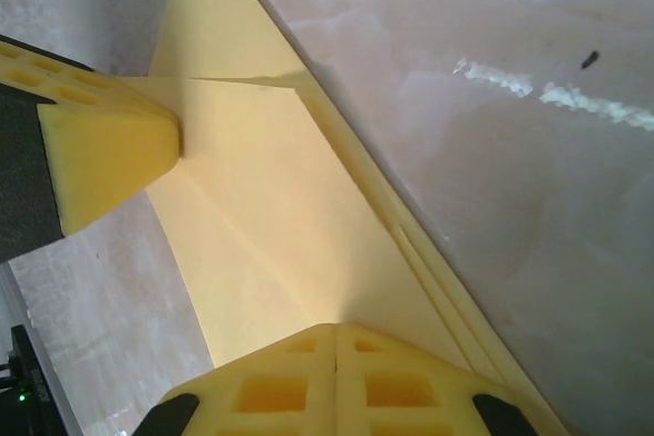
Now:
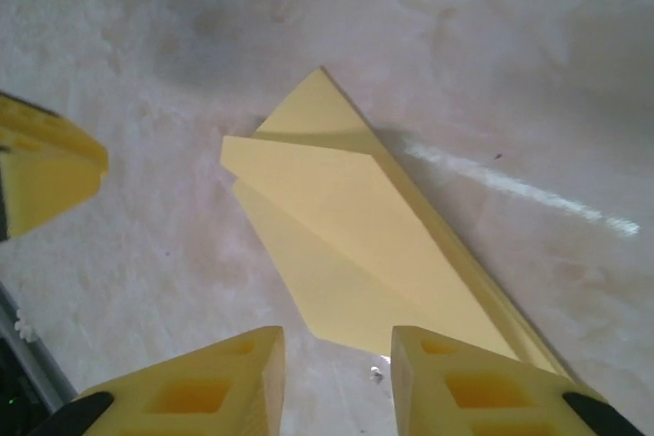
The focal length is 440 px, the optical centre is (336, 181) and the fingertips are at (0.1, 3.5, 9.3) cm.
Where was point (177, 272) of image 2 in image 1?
[107, 281]
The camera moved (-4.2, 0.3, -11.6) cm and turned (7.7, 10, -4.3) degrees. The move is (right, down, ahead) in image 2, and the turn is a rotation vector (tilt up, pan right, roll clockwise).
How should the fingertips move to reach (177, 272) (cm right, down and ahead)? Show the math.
In image 1: (107, 281)
Lens distortion: small
Corrected for the turn = (107, 281) rotated by (-7.7, -10, 4.3) degrees = (-25, 338)
Parallax in x = -25 - 177 = -202 px
Pixels from centre = -25 - 336 = -361 px
Depth = (focal length * move right - pixels from centre * move ahead) / parallax = (440 * (-4.2) - (-361) * (-11.6)) / (-202) = (-1848 - 4187.6) / (-202) = -6035.6 / (-202) = 29.9 cm
Right of the camera: about -10.9 cm
Down from the camera: about 6.3 cm
From the fingertips = (right, down, depth) - fingertips = (-10.9, 6.3, 29.9) - (0.1, 3.5, 9.3) = (-11.0, 2.8, 20.6) cm
Between the fingers? no
